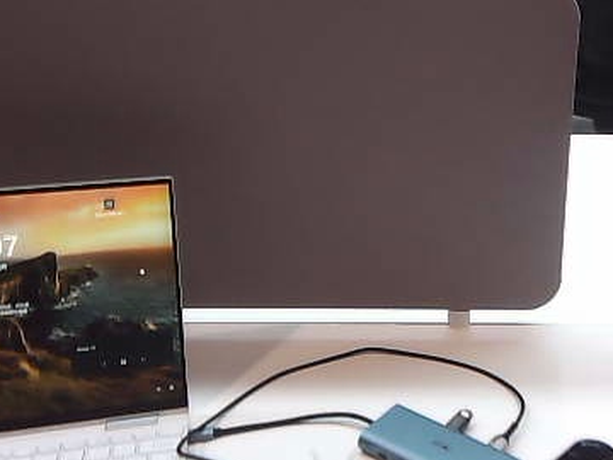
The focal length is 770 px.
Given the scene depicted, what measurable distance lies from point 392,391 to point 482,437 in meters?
0.098

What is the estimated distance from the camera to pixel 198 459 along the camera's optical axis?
2.062 feet

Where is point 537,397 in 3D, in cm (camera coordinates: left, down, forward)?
(-20.1, 14.7, 66.8)

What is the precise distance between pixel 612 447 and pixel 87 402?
41.9 centimetres

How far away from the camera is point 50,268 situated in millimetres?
673

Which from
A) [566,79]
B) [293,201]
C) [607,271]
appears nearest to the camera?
[566,79]

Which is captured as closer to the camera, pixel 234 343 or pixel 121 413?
pixel 121 413

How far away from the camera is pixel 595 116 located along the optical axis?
8.085ft

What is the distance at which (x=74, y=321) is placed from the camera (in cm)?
67.4

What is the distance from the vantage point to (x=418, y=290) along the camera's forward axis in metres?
0.770

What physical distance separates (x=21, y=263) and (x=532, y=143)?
1.477ft

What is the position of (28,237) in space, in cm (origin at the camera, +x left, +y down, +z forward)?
(22.5, 0.5, 67.1)

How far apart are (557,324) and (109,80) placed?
49.6 centimetres

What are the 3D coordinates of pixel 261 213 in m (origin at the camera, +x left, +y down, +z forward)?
(0.043, -0.016, 0.758)

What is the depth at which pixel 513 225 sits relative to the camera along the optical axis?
2.388 ft

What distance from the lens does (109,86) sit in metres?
0.728

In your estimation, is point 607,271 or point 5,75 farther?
point 607,271

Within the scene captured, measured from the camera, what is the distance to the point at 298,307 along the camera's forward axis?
0.795 m

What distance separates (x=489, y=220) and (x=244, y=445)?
300 mm

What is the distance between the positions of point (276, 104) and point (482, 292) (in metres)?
0.273

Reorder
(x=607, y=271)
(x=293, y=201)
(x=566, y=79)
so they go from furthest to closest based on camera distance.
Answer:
(x=607, y=271)
(x=293, y=201)
(x=566, y=79)

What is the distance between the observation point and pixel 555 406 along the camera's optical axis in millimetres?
653

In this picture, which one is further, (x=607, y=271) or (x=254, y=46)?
(x=607, y=271)
